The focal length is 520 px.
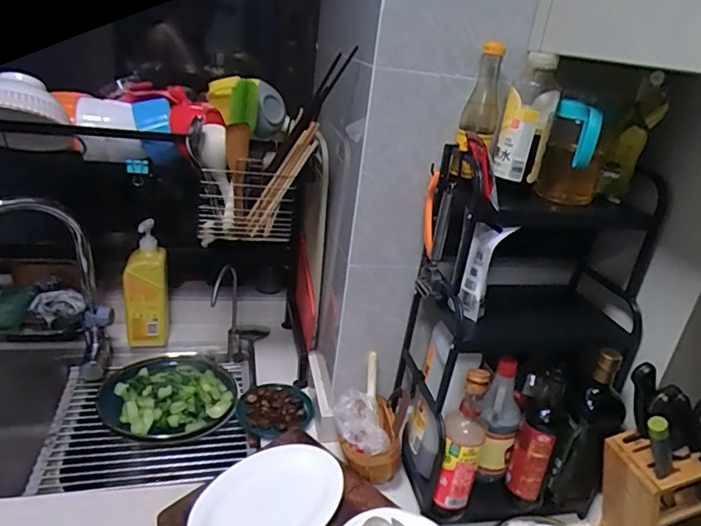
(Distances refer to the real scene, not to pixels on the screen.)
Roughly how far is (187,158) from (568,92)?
2.098 feet

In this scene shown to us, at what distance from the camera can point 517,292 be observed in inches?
35.15

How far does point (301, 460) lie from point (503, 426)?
33.3cm

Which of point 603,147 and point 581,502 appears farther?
point 581,502

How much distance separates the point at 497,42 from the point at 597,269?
411 mm

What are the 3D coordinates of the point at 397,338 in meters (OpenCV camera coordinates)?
(0.084, 0.136, 0.943)

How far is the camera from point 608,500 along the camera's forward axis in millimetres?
823

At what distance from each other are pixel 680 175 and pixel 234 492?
79.3 centimetres

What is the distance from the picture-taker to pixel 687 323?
0.737 meters

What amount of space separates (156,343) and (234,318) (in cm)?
18.9

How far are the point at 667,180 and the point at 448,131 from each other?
31.5 cm

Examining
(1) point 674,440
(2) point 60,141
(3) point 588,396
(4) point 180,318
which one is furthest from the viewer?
(4) point 180,318

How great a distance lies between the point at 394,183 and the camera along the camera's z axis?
835 millimetres

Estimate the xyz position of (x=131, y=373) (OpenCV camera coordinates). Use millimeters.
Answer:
(-452, 228, 1080)

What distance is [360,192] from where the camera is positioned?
0.818 m

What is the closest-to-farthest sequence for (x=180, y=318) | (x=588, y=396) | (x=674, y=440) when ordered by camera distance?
(x=674, y=440), (x=588, y=396), (x=180, y=318)

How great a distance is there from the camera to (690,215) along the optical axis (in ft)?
2.370

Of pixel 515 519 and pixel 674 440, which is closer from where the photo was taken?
pixel 674 440

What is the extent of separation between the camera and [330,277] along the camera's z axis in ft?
3.576

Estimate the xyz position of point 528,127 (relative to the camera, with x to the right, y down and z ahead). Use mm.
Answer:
(245, -186, 720)

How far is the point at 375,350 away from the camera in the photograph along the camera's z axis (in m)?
0.949

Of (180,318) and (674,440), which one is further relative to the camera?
(180,318)

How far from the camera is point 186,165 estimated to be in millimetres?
972
